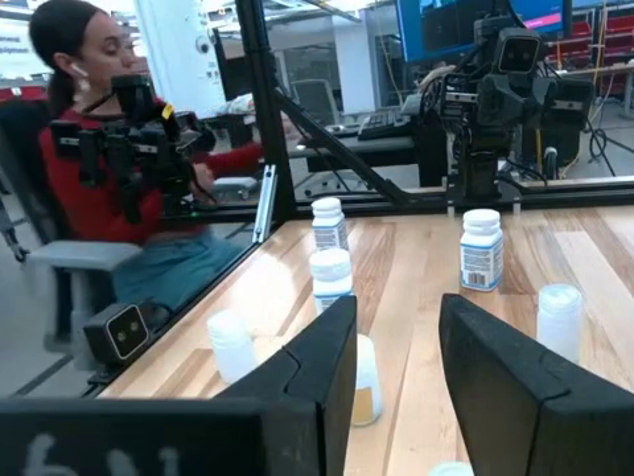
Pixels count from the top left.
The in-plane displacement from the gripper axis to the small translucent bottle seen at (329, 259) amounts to 3.8 cm to the left and 10.3 cm down.
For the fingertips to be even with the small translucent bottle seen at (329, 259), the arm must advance 28.2 cm.
